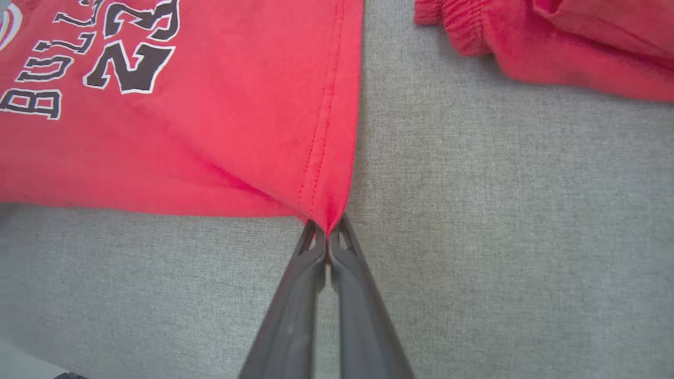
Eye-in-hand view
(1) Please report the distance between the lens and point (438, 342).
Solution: 4.2 in.
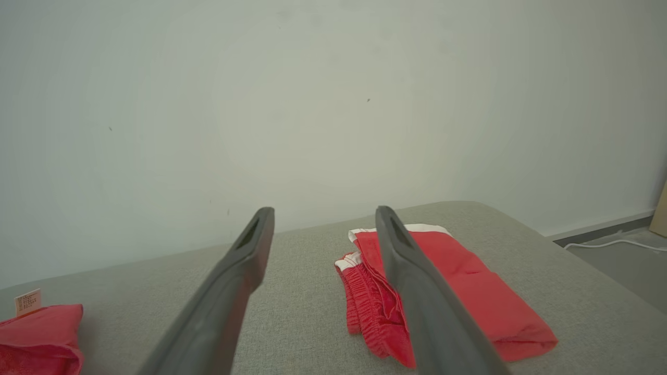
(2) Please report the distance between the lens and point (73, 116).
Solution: 20.0 in.
